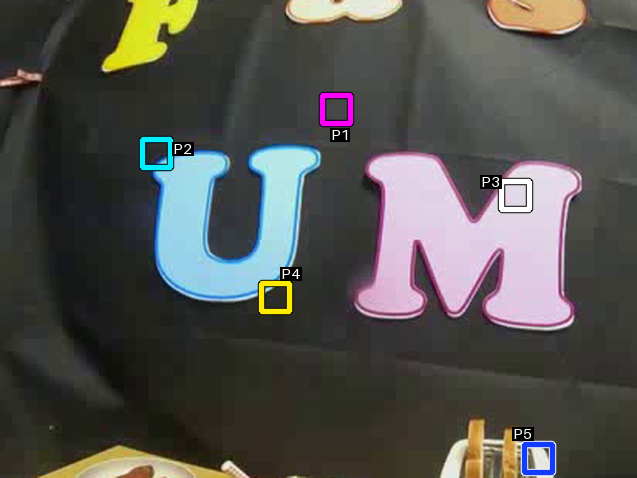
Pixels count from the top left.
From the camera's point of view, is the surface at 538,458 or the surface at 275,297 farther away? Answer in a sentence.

Of the surface at 275,297 and the surface at 538,458, the one sitting further away is the surface at 275,297.

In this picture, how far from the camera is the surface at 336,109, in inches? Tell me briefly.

The scene depth at the surface at 336,109 is 35.5 inches.

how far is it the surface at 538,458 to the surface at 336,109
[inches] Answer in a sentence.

The real-world distance between the surface at 538,458 and the surface at 336,109 is approximately 28.8 inches.

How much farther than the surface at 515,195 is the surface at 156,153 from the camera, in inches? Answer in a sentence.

Relative to the surface at 515,195, the surface at 156,153 is further back by 8.5 inches.

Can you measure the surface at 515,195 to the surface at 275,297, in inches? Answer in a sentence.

A string stretched from the surface at 515,195 to the surface at 275,297 would measure 17.3 inches.

